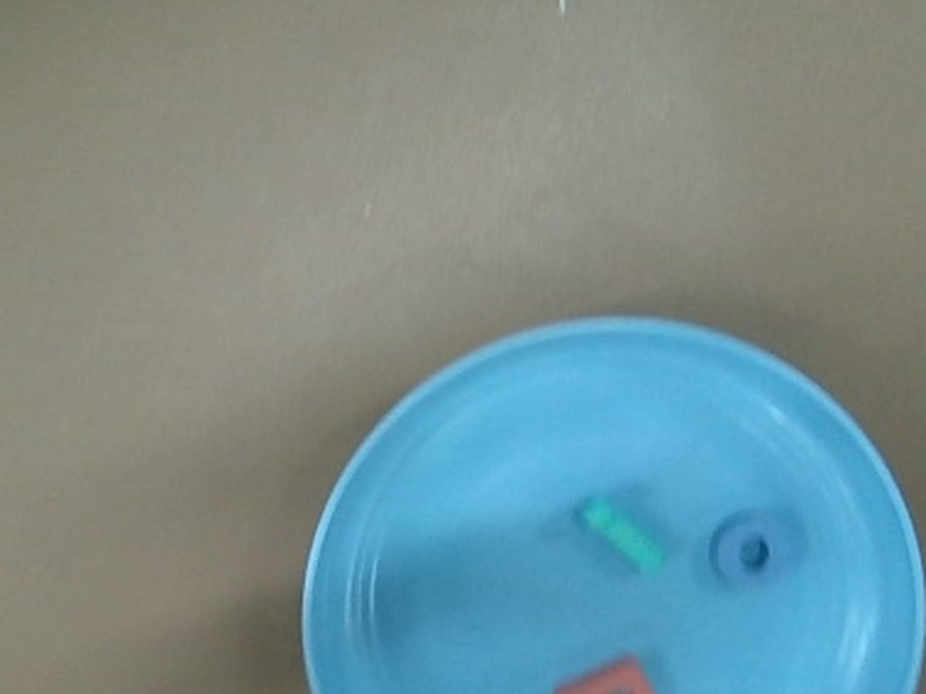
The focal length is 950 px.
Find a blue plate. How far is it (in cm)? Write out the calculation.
Location: (616, 551)
Edge pixels: (314, 691), (912, 531)
Apparent span = sqrt((912 - 314)^2 + (691 - 531)^2) = 619 px
Physical span ≈ 19.6 cm
Depth = focal length * physical span / apparent span = 950 * 19.6 / 619 = 30.1 cm
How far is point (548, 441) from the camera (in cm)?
31.3
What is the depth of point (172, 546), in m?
0.328
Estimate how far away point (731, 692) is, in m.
0.319
